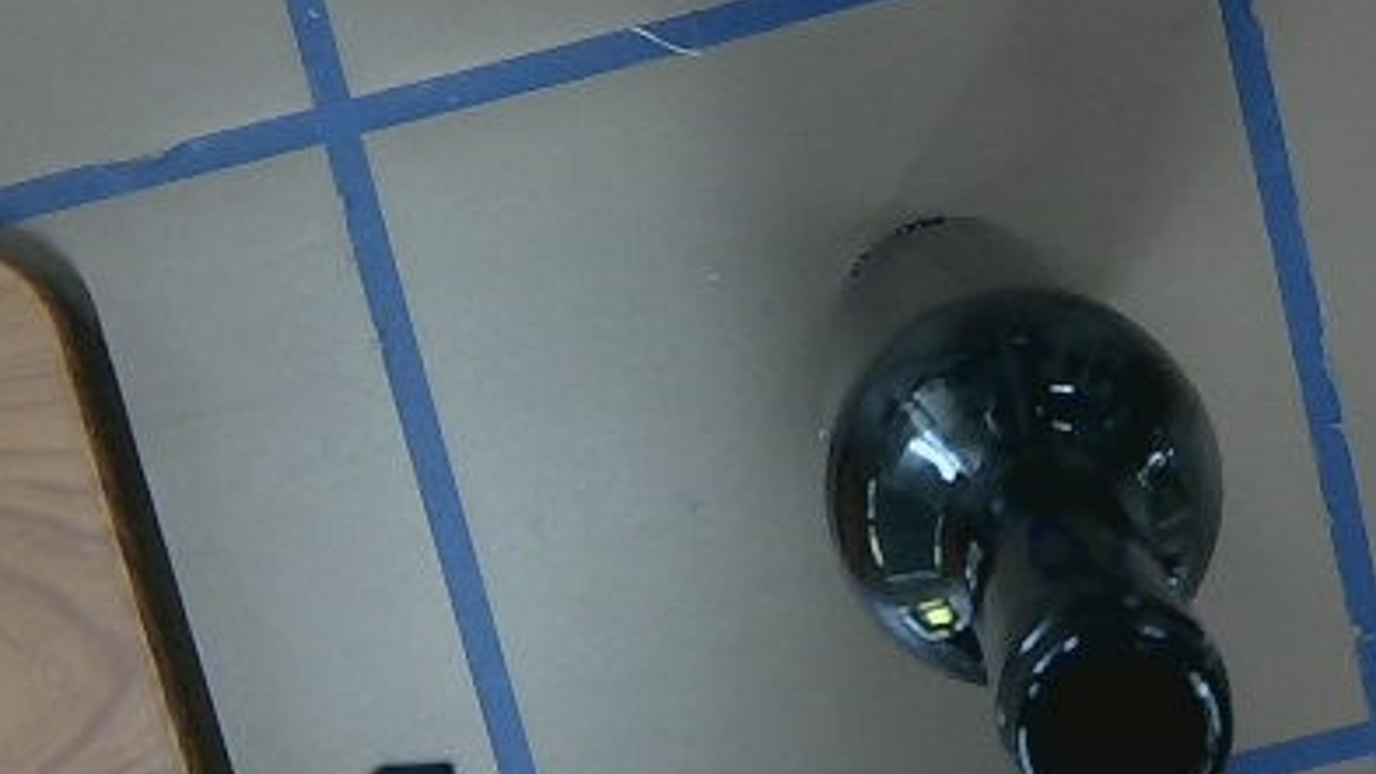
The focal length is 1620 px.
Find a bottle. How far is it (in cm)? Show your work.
Pixel: (1024, 471)
Endpoints: (836, 535), (1217, 516)
Size in the image = √((1217 - 836)² + (535 - 516)²) = 381 px
Physical size ≈ 6.9 cm
Depth = focal length × physical size / size in the image = 1620 × 6.9 / 381 = 29.3 cm
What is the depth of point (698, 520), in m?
0.45
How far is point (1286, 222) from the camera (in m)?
0.44
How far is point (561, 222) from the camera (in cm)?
44.0
